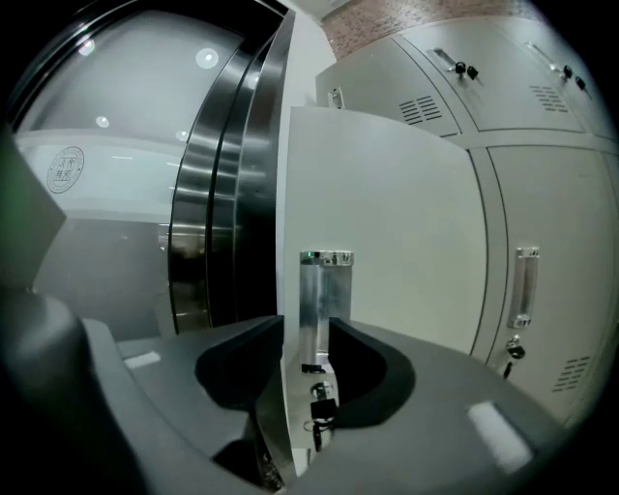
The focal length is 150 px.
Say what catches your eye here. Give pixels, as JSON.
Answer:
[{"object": "key", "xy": [319, 411]}, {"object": "door", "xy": [406, 223]}, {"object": "chrome handle", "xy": [326, 291]}]

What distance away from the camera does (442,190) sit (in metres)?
0.17
